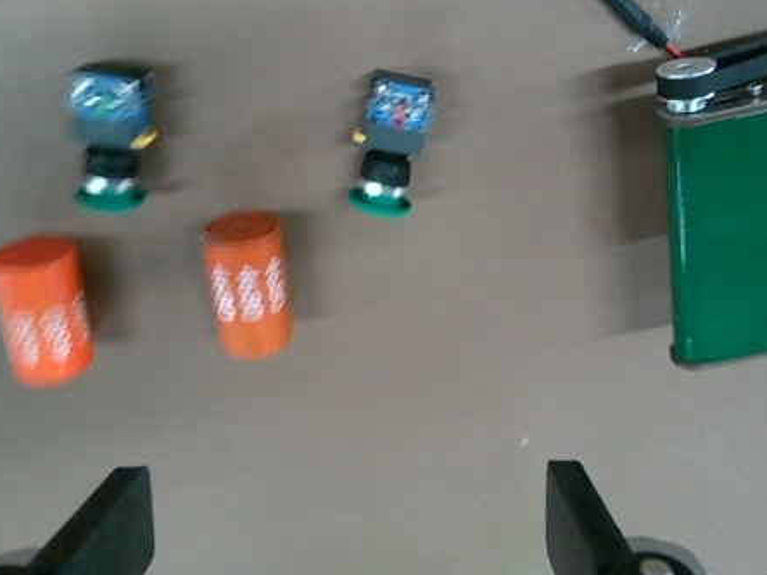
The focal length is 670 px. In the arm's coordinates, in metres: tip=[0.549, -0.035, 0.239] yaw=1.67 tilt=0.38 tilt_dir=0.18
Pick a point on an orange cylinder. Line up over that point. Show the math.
Orange cylinder: at (35, 277)
Spot straight below the gripper: (360, 144)
Gap right in the image ~ -0.189 m
Gap up in the image ~ -0.065 m
Image right, in the arm's axes = (cos(yaw), sin(yaw)) = (cos(1.67), sin(1.67)) = (-0.099, 0.995)
Image up, in the arm's axes = (-sin(yaw), cos(yaw)) = (-0.995, -0.099)
Move = gap right * image right + gap up * image up = -0.189 * (-0.099, 0.995) + (-0.065) * (-0.995, -0.099) = (0.083, -0.182) m
New position = tip + move = (0.549, -0.035) + (0.083, -0.182) = (0.632, -0.217) m
Length of the move = sqrt(0.083**2 + (-0.182)**2) = 0.200 m
Lined up to begin with (within 0.02 m)? 0.200 >= 0.02, so no
